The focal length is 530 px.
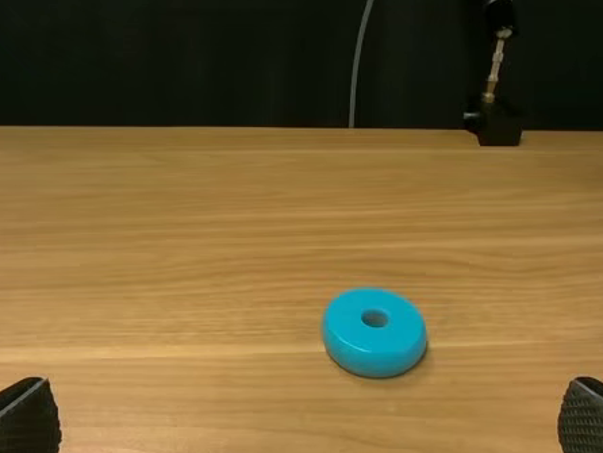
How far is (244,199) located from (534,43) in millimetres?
466

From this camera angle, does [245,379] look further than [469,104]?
No

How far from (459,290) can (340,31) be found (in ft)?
1.244

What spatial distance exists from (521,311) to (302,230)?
173mm

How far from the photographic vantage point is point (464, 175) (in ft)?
1.722

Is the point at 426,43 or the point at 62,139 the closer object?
the point at 62,139

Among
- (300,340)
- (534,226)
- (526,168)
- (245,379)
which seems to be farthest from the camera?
(526,168)

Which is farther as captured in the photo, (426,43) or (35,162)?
(426,43)

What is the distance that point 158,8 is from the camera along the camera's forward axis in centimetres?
60.0

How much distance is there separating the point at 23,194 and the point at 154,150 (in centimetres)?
13.7

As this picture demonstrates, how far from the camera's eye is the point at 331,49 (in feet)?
2.077

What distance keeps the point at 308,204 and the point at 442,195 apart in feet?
0.413

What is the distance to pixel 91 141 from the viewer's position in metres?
0.563

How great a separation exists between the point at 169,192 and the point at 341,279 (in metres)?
0.188

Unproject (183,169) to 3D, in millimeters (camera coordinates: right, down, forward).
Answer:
(-115, -55, 514)

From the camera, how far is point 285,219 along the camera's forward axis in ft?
1.447

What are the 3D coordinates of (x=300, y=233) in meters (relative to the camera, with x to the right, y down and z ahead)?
(-0.001, 0.005, 0.423)

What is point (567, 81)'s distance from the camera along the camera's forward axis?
0.709 meters

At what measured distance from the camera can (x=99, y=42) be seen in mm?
615

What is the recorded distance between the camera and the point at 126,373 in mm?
293

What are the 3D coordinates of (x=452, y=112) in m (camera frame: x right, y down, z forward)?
(0.193, -0.146, 0.679)

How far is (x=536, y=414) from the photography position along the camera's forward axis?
28.0 cm

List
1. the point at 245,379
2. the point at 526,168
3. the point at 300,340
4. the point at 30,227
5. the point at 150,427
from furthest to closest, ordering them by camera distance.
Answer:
the point at 526,168 → the point at 30,227 → the point at 300,340 → the point at 245,379 → the point at 150,427
